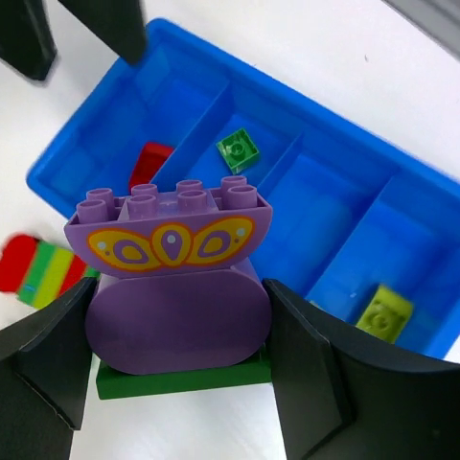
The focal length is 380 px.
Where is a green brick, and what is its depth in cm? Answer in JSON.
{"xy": [239, 150], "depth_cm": 37.3}
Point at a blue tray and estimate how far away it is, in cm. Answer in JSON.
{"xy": [317, 249], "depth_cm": 35.5}
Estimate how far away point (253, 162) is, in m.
0.377
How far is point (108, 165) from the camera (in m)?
0.414
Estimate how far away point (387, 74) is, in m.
0.383
